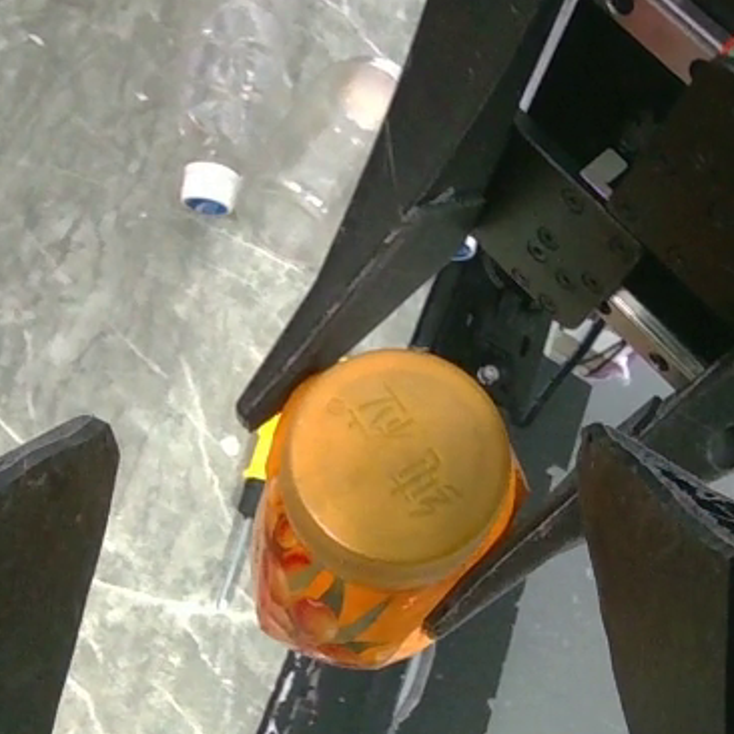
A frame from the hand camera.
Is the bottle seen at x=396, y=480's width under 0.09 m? yes
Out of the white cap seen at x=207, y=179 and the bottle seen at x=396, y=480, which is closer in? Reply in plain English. In this photo, of the white cap seen at x=207, y=179 and the bottle seen at x=396, y=480, the one closer to the camera is the bottle.
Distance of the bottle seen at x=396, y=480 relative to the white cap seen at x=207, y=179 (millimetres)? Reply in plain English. Straight-line distance, the white cap seen at x=207, y=179 to the bottle seen at x=396, y=480: 372 mm.
